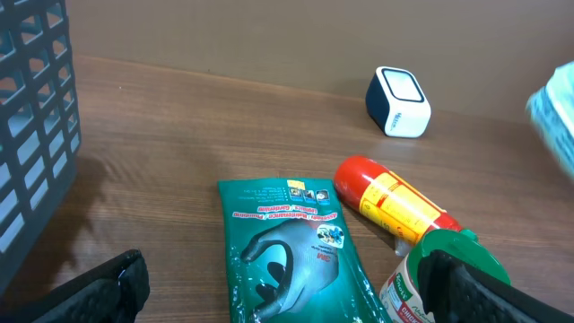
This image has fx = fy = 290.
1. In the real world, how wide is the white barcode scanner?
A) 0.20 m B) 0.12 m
B
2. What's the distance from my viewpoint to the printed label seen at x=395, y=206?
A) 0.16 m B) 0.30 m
B
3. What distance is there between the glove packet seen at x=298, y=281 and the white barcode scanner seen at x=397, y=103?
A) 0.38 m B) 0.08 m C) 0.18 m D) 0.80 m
A
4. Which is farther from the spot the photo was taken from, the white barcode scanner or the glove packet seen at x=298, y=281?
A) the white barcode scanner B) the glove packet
A
